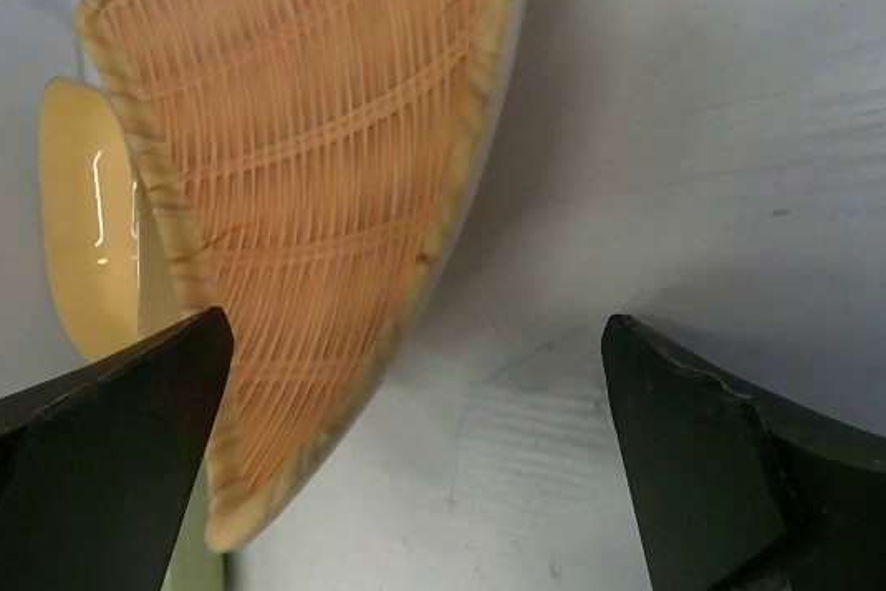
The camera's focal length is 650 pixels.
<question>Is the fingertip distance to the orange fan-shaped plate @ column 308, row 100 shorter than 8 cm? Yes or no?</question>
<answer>No.</answer>
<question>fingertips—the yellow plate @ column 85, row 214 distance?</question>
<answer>About 29.5 cm.</answer>
